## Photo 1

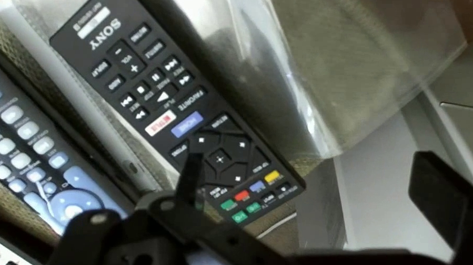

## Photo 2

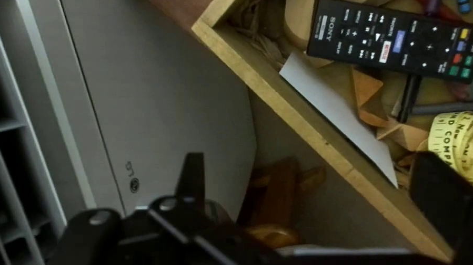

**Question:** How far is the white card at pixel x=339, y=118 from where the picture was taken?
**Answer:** 31.2 centimeters.

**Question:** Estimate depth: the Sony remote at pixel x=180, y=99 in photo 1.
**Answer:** 17.2 centimeters.

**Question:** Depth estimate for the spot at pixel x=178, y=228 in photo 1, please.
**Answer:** 10.5 centimeters.

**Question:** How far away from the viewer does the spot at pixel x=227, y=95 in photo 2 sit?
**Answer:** 75.0 centimeters.

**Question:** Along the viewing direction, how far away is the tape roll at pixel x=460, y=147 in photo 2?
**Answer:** 31.4 centimeters.

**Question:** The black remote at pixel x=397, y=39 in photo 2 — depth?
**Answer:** 28.5 centimeters.

